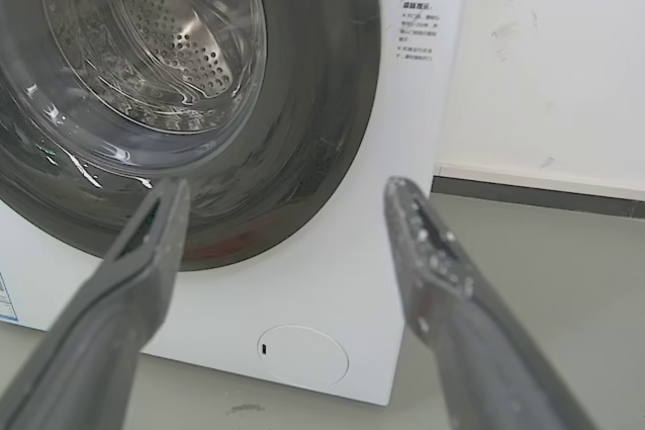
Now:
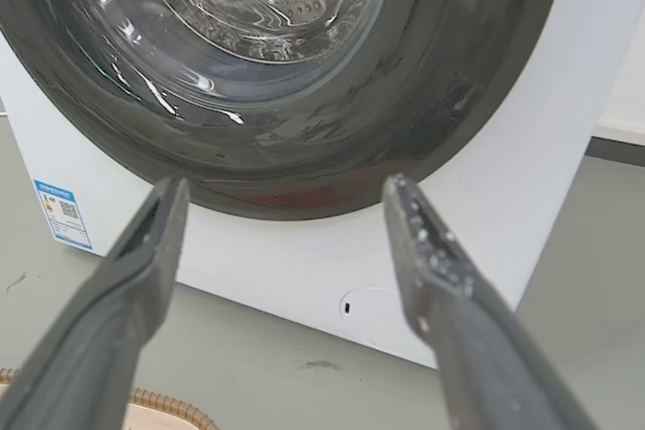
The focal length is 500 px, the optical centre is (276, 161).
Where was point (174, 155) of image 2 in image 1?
[94, 220]
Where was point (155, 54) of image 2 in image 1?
[77, 132]
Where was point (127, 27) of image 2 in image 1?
[52, 111]
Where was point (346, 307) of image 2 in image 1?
[262, 348]
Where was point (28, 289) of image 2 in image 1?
out of view
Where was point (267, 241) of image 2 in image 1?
[187, 293]
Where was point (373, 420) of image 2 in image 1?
out of view
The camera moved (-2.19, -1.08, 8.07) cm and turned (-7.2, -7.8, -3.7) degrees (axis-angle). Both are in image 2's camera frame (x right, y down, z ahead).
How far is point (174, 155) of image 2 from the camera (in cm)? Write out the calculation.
In image 1: (94, 220)
Lens distortion: small
With the camera's turn undone = (94, 220) rotated by (7.2, 7.8, 3.7) degrees = (167, 147)
Disparity in y = 147 − 155 = -8 px, too small to triangulate
Depth by eye ≈ 48.9 cm
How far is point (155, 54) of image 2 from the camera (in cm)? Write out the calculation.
In image 1: (77, 132)
Lens distortion: small
With the camera's turn undone = (77, 132) rotated by (7.2, 7.8, 3.7) degrees = (154, 60)
Disparity in y = 60 − 54 = 6 px, too small to triangulate
Depth by eye ≈ 49.0 cm
